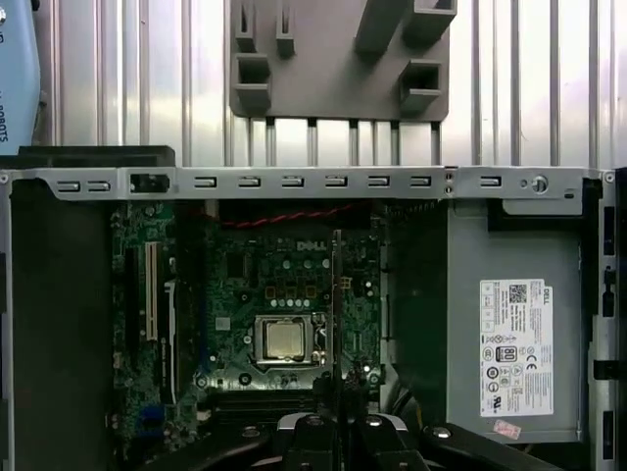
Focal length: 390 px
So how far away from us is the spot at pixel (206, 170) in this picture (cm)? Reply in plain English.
The spot at pixel (206, 170) lies at roughly 19.6 cm from the camera.

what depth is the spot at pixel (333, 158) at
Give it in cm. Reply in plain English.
The spot at pixel (333, 158) has a depth from the camera of 37.0 cm.

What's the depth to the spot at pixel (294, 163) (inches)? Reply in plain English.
Seen from the camera, the spot at pixel (294, 163) lies at a depth of 14.5 in.

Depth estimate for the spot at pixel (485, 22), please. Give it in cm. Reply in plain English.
The spot at pixel (485, 22) is at a depth of 37.2 cm.

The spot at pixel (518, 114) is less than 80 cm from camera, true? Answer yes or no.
Yes

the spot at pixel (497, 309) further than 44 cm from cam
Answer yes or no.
No

